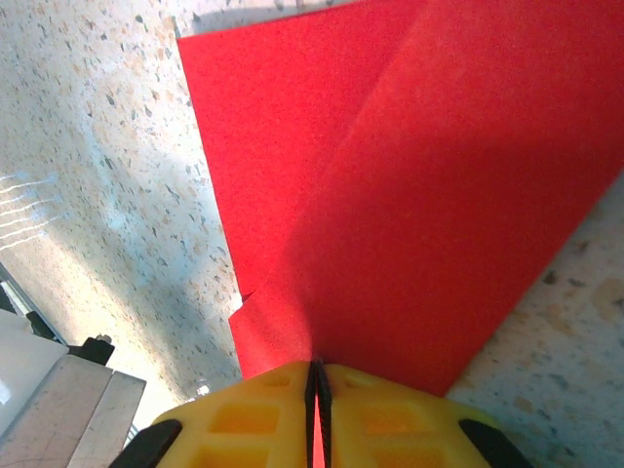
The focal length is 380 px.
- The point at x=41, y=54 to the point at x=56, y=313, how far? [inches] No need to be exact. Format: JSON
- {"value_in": 13}
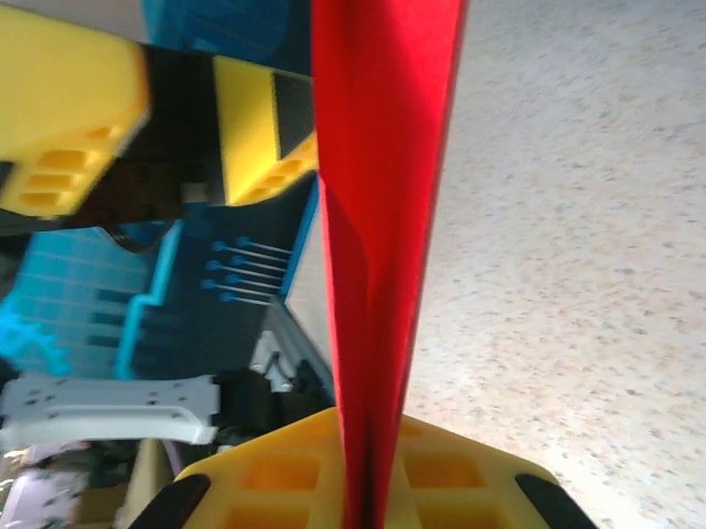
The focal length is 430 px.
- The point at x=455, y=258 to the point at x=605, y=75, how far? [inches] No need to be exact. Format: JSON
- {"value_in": 7}
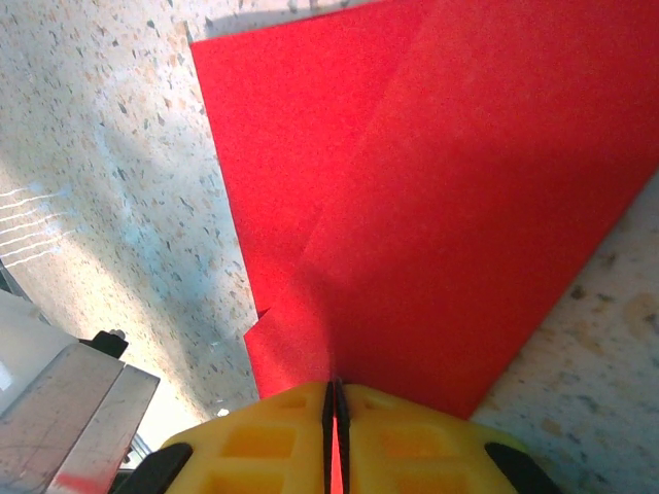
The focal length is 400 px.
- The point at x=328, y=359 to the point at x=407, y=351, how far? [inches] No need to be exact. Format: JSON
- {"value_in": 1}
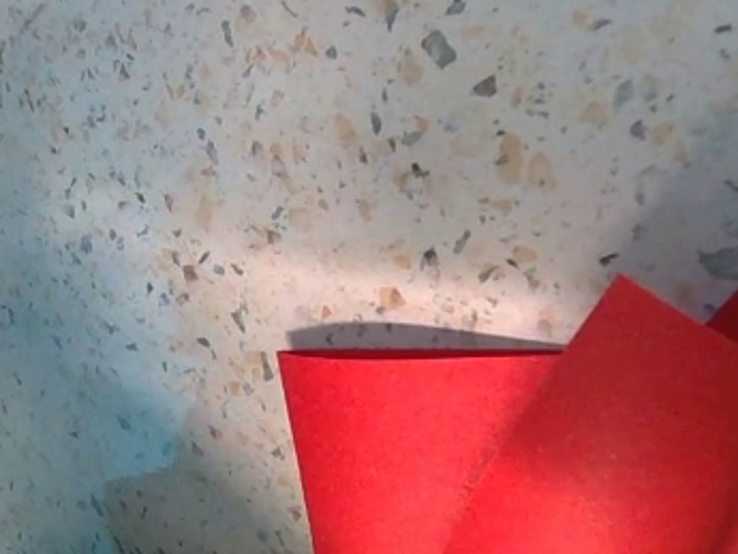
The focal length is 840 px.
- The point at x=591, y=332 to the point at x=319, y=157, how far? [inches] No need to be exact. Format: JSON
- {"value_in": 2}
